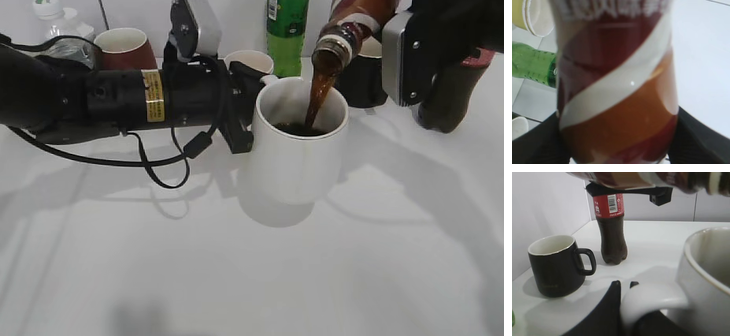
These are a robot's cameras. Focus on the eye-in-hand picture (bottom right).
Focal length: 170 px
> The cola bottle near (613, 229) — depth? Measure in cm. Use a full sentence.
In camera coordinates, the cola bottle near (613, 229) has a depth of 34.1 centimeters.
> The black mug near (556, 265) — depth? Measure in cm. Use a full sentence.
In camera coordinates, the black mug near (556, 265) has a depth of 27.9 centimeters.
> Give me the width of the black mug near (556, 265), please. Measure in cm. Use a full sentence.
A grasp on the black mug near (556, 265) requires a jaw opening of about 10.7 centimeters.
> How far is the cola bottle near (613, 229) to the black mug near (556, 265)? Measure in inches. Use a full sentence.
Measured point to point, the cola bottle near (613, 229) and the black mug near (556, 265) are 5.1 inches apart.
